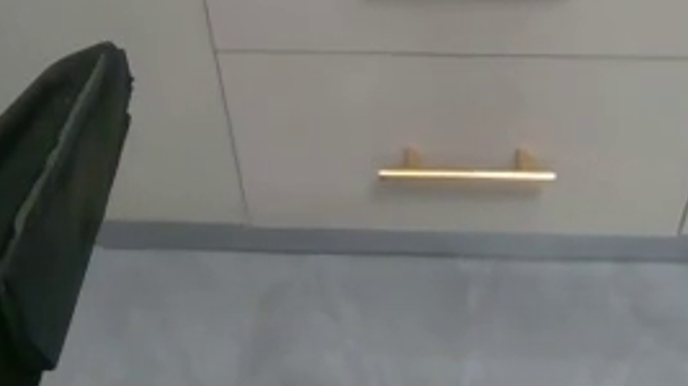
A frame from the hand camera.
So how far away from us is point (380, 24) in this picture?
64.2 cm
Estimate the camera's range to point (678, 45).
64.1 cm
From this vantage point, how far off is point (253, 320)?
84.7 cm
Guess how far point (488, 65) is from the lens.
67.0 cm
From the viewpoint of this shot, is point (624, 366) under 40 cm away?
no
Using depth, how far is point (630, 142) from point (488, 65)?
16.1 cm
